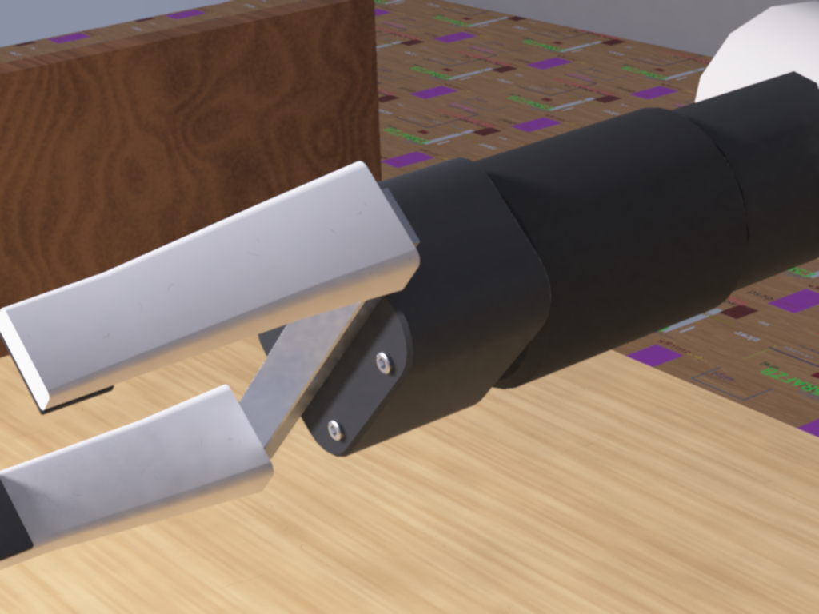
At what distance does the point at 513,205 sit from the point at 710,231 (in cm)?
5.7

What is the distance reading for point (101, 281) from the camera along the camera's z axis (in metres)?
0.396

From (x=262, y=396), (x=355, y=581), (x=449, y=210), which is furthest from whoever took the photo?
(x=355, y=581)

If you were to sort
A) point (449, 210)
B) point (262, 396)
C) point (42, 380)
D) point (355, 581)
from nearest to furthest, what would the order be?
point (42, 380) → point (449, 210) → point (262, 396) → point (355, 581)

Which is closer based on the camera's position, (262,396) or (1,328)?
(1,328)

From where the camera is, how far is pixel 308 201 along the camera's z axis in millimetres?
414

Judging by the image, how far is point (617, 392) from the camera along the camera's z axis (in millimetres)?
1027

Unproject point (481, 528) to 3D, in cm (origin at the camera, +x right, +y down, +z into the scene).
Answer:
(3.2, 9.9, 89.7)

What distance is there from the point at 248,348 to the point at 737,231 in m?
0.618

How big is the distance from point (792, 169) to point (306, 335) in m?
0.140

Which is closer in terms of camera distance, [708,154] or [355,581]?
[708,154]

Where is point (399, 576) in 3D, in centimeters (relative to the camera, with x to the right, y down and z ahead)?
(-0.4, 11.6, 85.9)

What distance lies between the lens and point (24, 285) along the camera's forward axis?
109.2 cm

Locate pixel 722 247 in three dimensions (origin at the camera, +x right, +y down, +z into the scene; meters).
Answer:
(0.079, -0.015, 0.501)

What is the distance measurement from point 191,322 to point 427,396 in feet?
0.292

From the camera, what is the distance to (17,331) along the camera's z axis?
1.265 ft

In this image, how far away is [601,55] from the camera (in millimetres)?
4425

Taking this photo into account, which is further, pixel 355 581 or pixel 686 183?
pixel 355 581

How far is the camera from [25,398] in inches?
41.10

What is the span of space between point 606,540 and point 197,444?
42.1 cm

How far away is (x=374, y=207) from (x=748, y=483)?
1.793 ft

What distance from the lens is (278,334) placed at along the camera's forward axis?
487 mm

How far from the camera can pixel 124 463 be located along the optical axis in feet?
1.578
